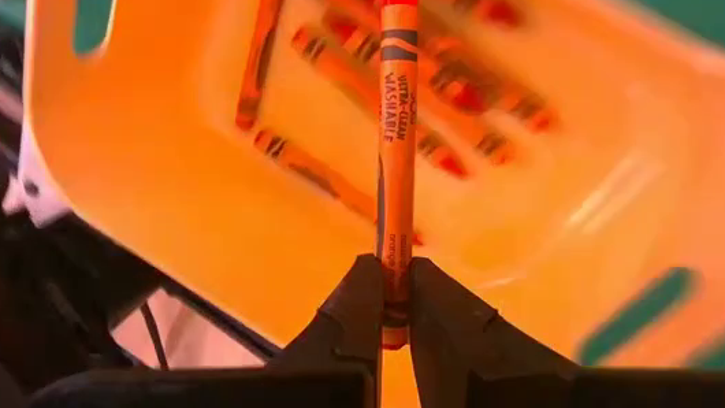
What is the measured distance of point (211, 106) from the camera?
0.20 m

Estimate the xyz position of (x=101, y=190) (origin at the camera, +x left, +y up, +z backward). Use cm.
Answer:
(9.8, 0.5, -16.4)

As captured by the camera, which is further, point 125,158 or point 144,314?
point 144,314

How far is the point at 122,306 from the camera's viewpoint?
19.7cm

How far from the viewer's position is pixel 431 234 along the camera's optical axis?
0.20 meters

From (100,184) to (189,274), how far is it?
49 mm

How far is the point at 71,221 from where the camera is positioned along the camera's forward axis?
0.633 ft

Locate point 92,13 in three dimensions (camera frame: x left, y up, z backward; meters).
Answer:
(0.090, 0.064, -0.145)

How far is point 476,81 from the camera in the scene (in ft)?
0.56

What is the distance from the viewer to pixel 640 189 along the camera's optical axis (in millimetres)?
173

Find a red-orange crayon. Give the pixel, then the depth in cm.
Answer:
[396, 129], 9.3 cm

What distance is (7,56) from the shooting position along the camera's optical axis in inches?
9.06

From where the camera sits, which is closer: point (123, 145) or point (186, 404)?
point (186, 404)

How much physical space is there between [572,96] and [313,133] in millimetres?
106

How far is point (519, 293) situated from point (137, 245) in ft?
0.54

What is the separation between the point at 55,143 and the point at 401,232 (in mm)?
131

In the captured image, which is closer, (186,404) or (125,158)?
(186,404)

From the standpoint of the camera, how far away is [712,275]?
0.594ft
